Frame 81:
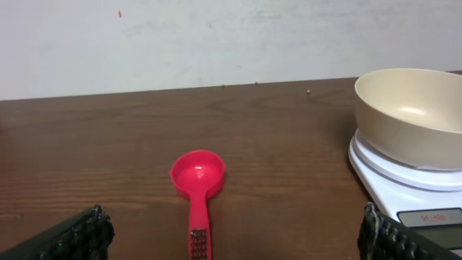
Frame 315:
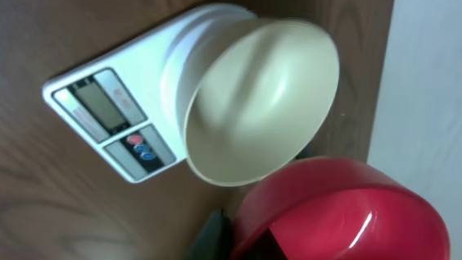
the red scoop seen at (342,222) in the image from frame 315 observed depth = 4.0 in
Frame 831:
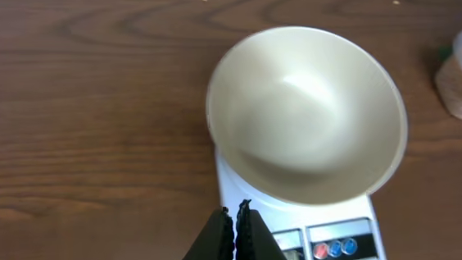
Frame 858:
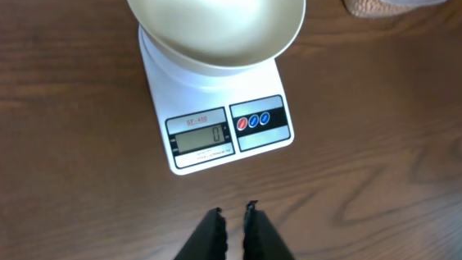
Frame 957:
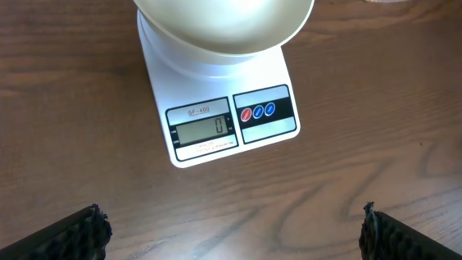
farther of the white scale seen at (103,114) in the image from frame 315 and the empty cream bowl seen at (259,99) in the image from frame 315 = The empty cream bowl
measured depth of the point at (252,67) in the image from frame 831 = 10.4 in
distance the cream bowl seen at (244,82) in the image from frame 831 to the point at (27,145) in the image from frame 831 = 10.1 in
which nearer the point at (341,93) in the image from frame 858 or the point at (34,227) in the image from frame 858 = The point at (34,227) in the image from frame 858
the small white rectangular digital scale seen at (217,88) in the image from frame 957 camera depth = 11.2 in
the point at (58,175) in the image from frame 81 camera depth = 14.7 in
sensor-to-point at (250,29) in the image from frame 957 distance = 11.2 in
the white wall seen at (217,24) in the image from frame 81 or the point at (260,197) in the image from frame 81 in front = The point at (260,197) in the image from frame 81
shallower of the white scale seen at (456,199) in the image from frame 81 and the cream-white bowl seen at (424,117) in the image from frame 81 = The white scale
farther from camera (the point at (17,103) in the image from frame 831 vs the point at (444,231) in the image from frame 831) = The point at (17,103) in the image from frame 831
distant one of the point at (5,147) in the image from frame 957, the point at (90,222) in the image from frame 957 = The point at (5,147) in the image from frame 957
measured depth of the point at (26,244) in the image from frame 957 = 2.6 in
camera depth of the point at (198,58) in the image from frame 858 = 11.3 in
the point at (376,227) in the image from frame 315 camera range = 3.9 in
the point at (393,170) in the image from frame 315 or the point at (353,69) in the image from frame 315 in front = The point at (353,69) in the image from frame 315
